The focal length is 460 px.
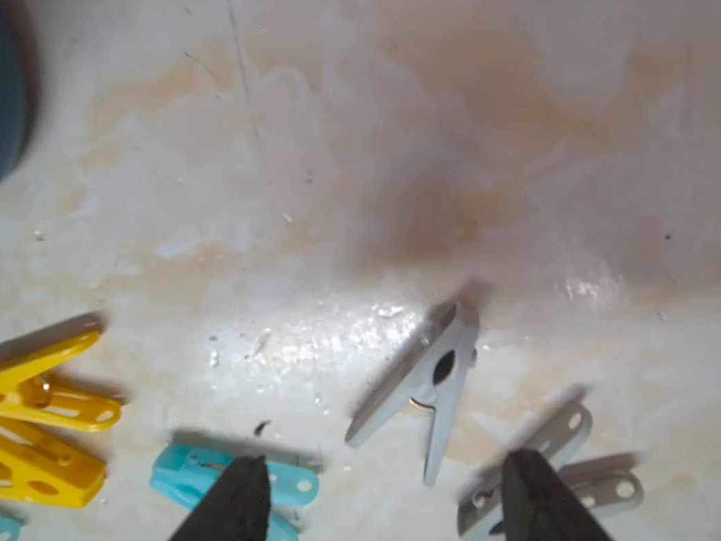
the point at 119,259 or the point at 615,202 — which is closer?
the point at 615,202

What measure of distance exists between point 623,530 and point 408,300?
0.333 feet

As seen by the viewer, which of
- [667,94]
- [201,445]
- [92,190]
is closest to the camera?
[667,94]

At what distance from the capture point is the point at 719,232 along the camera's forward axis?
0.399ft

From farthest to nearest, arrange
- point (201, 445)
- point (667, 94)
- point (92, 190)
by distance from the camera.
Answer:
1. point (201, 445)
2. point (92, 190)
3. point (667, 94)

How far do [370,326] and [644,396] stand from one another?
0.279 feet

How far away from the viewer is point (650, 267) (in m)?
0.13

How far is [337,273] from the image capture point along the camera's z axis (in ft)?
0.47

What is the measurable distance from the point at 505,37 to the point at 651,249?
0.223ft

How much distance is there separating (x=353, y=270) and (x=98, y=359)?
0.10 metres

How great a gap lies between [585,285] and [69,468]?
0.19 meters

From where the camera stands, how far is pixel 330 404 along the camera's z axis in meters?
0.16

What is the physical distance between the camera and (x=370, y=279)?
0.14 m

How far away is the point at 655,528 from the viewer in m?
0.15

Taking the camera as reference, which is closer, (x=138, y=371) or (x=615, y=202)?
(x=615, y=202)

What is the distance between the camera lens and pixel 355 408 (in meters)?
0.16

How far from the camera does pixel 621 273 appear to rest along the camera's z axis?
12.9cm

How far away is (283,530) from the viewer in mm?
173

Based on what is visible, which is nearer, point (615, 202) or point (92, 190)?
point (615, 202)

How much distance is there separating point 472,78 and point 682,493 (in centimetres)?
13.7

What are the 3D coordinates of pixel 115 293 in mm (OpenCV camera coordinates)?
(-81, 6, 157)

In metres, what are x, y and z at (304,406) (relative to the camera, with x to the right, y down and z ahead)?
(-0.018, 0.042, 0.159)

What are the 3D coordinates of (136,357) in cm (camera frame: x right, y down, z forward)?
(-7.6, 2.7, 16.4)
